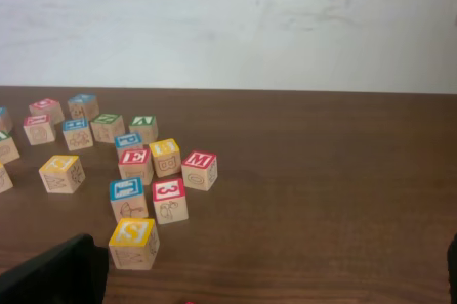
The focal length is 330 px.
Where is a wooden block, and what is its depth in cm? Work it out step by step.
Pixel: (134, 242)
Edges: (134, 218), (134, 269)
Apparent size = 269 - 218 = 51 px
Real size ~ 4.3 cm
Distance from the camera = focal length * real size / apparent size = 330 * 4.3 / 51 = 27.8 cm
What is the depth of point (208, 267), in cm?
28.8
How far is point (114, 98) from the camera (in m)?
0.587
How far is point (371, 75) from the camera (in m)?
0.622
